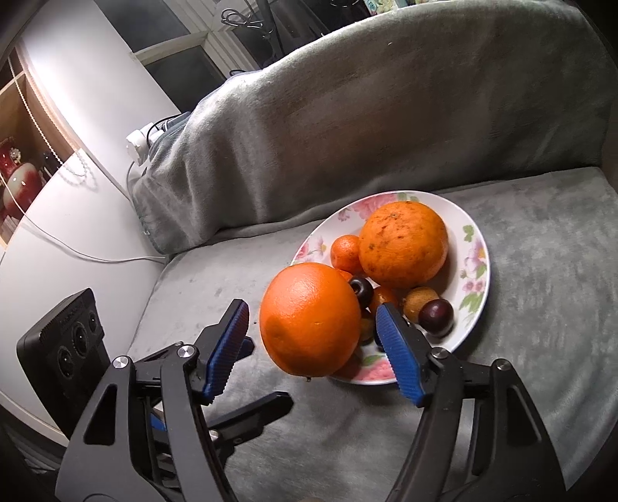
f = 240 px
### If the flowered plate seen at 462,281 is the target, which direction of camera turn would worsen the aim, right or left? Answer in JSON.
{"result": "left"}

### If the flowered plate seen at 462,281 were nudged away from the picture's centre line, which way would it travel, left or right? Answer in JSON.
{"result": "right"}

